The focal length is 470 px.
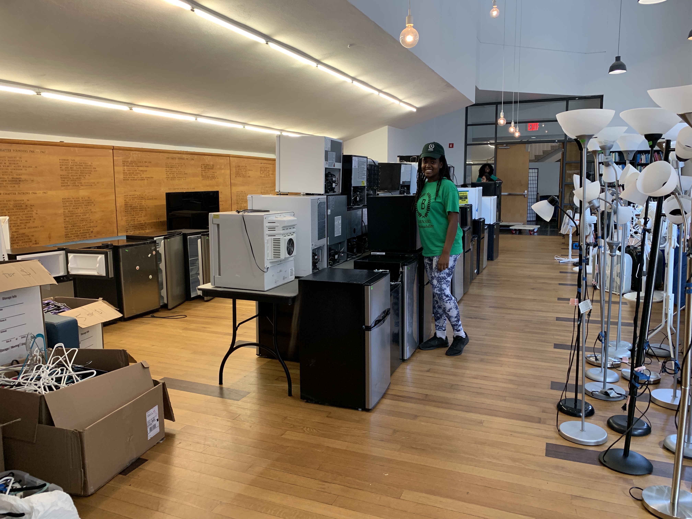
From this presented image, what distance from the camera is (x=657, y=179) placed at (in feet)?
6.23

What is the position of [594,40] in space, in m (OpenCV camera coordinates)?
(6.18, -5.45, 11.76)

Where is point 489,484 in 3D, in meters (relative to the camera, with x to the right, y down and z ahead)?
(0.68, 1.06, 2.24)

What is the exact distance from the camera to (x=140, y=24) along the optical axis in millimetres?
3555

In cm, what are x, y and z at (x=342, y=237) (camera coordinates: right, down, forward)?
(-3, -19, 410)

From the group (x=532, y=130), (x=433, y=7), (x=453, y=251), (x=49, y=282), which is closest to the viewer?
(x=49, y=282)

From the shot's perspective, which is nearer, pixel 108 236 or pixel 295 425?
pixel 295 425

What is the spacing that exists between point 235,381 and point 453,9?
740cm

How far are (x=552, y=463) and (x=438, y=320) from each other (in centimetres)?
189

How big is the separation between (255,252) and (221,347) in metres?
1.50

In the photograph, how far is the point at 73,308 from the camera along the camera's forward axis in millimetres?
3275

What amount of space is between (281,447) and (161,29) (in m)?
3.24

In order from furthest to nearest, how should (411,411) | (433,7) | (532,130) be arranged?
(532,130)
(433,7)
(411,411)

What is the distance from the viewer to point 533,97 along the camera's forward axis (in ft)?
41.6

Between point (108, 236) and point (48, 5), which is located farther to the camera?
point (108, 236)

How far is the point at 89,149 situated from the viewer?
5.42 metres

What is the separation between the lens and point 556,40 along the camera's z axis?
11922 mm

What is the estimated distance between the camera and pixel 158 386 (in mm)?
2617

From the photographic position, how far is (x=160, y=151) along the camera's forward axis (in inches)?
252

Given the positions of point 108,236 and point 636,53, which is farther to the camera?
point 636,53

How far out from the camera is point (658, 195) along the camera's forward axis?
75.7 inches

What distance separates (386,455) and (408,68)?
575 centimetres

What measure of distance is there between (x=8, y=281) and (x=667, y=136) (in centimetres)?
341
